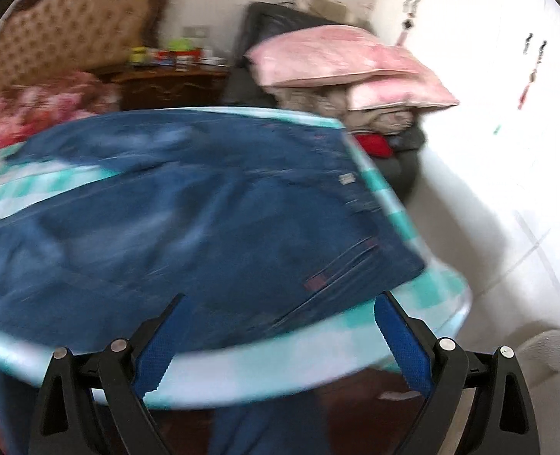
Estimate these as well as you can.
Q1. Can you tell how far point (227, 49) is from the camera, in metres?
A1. 1.044 metres.

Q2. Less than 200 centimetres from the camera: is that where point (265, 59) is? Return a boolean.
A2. True

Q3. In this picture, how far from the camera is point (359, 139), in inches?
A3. 33.2 inches.

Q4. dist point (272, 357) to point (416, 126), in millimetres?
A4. 1134 millimetres.

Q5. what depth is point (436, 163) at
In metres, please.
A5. 0.888 metres.

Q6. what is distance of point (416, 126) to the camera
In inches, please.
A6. 35.7 inches.

